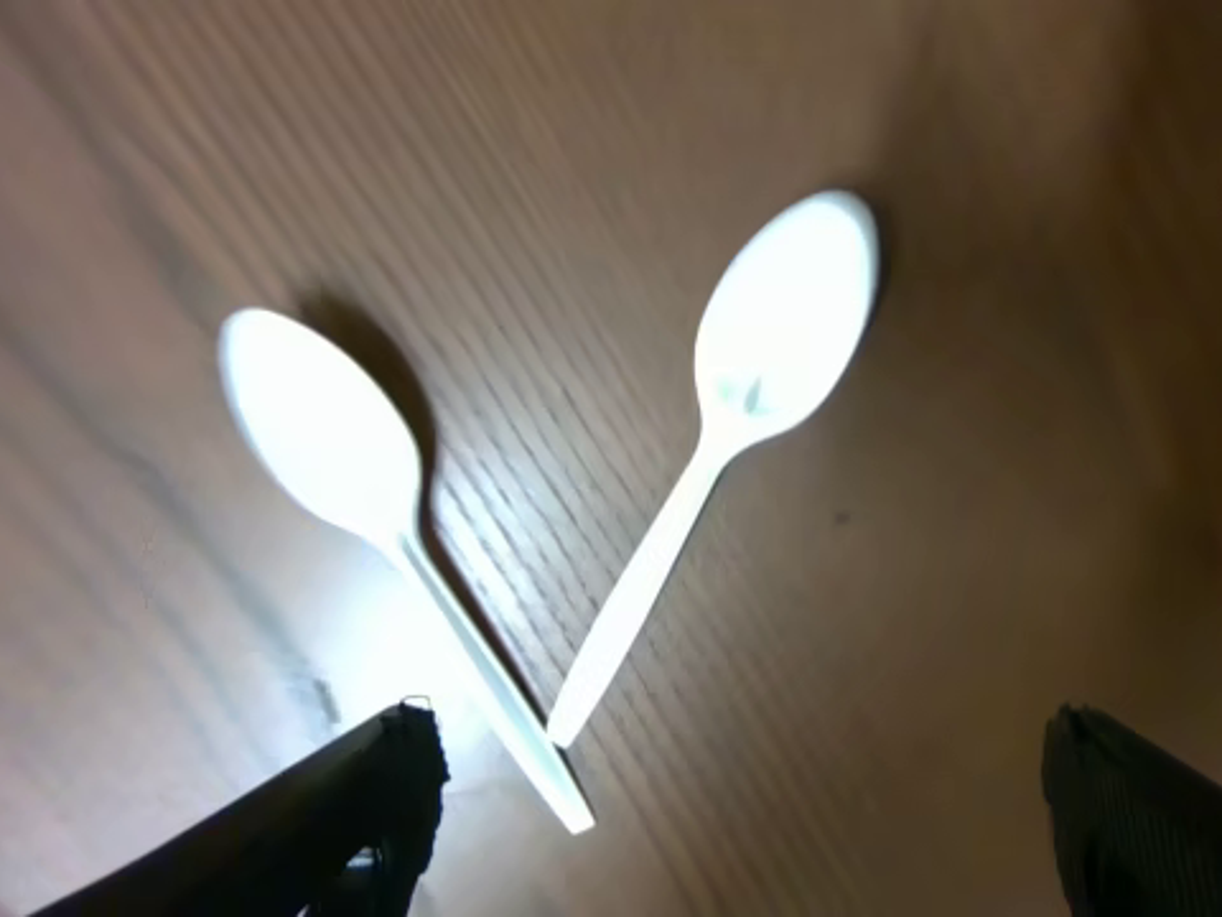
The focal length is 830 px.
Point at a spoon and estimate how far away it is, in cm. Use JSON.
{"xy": [787, 309], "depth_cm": 20.3}
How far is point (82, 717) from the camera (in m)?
0.239
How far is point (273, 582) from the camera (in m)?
0.230
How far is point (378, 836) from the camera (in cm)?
8.2
